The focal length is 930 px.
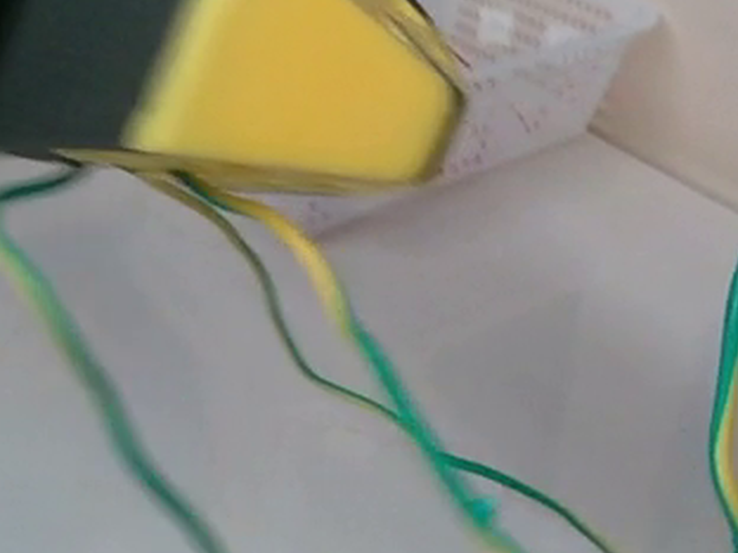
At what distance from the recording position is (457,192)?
64.4 centimetres

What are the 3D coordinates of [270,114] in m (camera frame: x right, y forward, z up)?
(-0.013, 0.120, 0.021)

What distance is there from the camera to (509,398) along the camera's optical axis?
480 millimetres

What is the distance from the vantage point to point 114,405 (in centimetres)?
46.4

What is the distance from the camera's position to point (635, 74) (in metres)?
0.697

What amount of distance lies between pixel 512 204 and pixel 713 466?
0.253 meters

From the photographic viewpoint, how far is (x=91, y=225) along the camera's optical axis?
610mm

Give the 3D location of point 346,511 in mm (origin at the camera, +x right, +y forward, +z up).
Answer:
(-9, 422, -104)

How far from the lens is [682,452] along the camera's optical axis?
1.471ft

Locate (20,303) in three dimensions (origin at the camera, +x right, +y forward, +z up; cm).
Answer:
(-19.9, 54.3, -1.5)

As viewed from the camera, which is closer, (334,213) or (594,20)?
(334,213)

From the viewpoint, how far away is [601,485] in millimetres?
433

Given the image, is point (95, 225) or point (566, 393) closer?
point (566, 393)

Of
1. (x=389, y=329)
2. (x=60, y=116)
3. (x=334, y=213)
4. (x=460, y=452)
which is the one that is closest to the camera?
(x=60, y=116)

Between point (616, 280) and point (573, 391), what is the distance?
10.7 centimetres

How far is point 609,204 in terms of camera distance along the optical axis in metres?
0.630

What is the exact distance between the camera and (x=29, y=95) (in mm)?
133

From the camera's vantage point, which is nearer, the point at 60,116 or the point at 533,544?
the point at 60,116

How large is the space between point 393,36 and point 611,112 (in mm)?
647

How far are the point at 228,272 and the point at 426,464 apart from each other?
0.189m

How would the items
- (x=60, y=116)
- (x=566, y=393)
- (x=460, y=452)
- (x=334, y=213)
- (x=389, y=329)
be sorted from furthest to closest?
(x=334, y=213)
(x=389, y=329)
(x=566, y=393)
(x=460, y=452)
(x=60, y=116)

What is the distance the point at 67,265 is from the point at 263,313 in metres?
0.131

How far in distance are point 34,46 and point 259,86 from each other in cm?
3.8
